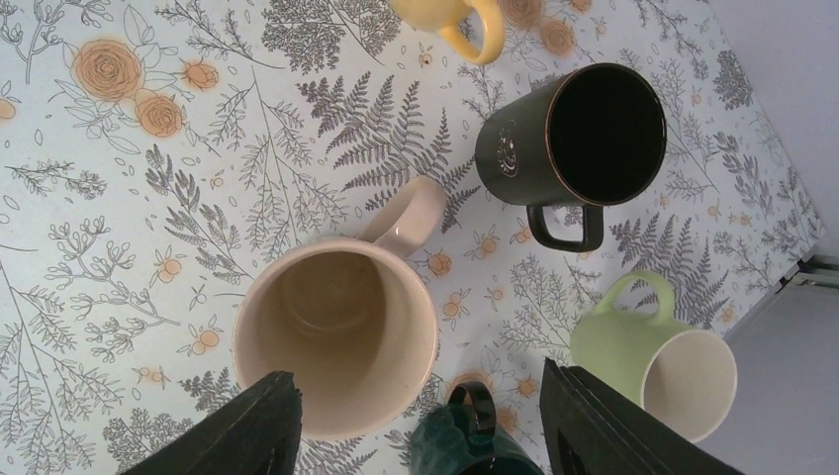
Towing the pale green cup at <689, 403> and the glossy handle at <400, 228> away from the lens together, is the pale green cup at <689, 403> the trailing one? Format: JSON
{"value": "no"}

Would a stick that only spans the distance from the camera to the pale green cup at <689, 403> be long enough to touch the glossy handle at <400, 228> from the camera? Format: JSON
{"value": "yes"}

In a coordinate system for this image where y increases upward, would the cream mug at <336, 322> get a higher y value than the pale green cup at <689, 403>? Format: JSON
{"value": "yes"}

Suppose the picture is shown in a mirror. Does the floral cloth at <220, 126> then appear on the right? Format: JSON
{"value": "yes"}

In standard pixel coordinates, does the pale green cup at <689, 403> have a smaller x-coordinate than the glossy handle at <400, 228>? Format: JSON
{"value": "no"}

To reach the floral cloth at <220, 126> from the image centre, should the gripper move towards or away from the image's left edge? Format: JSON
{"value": "towards"}

